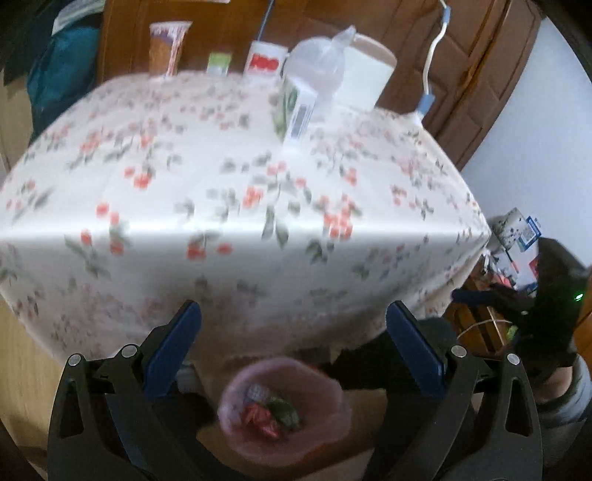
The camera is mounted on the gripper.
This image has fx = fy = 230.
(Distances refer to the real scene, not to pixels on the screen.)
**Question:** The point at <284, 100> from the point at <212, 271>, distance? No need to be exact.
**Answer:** about 209 mm

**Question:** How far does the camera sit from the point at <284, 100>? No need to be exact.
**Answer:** about 234 mm

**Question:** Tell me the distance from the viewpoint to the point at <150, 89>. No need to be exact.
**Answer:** about 272 mm

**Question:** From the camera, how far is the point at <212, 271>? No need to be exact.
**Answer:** about 172 mm

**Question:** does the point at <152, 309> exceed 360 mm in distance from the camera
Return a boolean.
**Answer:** false

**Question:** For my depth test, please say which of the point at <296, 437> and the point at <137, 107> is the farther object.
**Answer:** the point at <296, 437>

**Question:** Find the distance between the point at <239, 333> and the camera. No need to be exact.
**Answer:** about 344 mm

